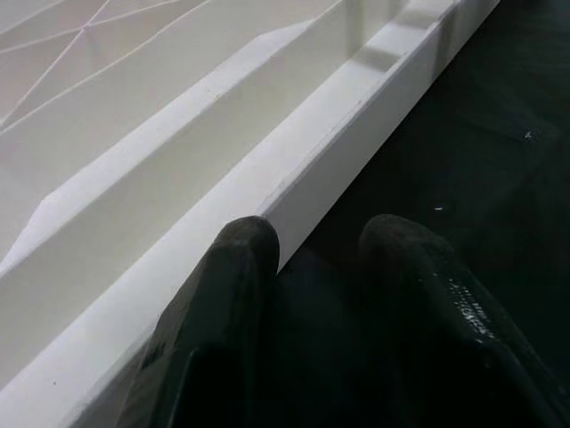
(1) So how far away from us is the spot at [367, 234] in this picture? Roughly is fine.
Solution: 10 cm
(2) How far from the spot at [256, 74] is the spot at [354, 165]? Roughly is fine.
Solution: 6 cm
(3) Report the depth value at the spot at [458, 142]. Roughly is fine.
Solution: 14 cm
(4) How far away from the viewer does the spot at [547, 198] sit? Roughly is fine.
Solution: 12 cm
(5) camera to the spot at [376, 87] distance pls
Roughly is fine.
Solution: 15 cm
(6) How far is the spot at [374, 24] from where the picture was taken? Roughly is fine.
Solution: 18 cm
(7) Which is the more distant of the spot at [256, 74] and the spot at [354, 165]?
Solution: the spot at [256, 74]
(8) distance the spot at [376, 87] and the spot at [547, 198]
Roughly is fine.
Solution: 7 cm
